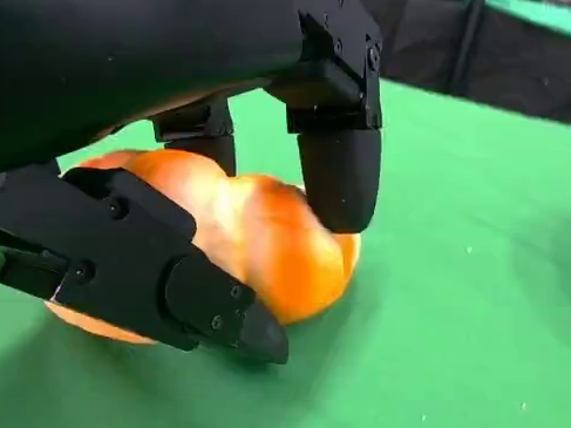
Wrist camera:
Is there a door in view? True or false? False.
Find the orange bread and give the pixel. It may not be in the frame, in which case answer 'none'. (x=245, y=244)
